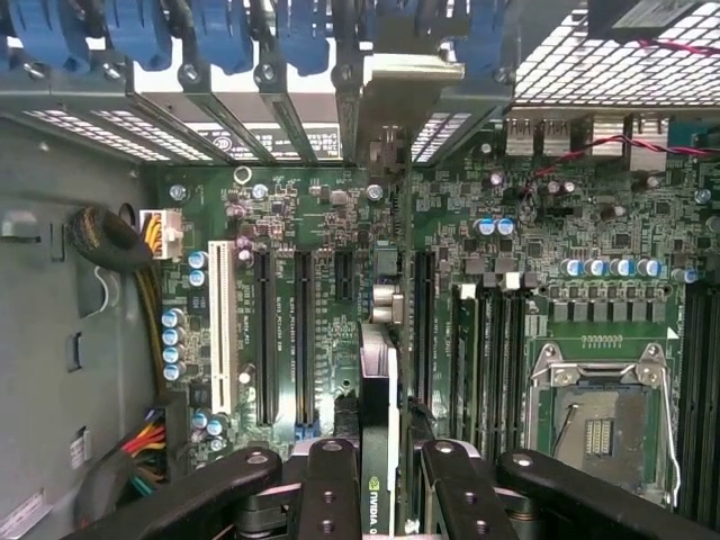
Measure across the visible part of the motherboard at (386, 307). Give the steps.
Physical size ≈ 27.5 cm
Edges: (163, 290), (682, 330)
Size in pixels = √((682 - 163)² + (330 - 290)²) = 521 px
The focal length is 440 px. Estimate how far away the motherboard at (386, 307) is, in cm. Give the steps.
Depth = focal length × physical size / size in pixels = 440 × 27.5 / 521 = 23.2 cm
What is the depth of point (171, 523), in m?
0.08
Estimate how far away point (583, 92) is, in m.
0.17
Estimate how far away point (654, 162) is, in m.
0.20
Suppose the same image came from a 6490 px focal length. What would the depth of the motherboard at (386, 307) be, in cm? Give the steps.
Depth = focal length × physical size / size in pixels = 6490 × 27.5 / 521 = 342.6 cm
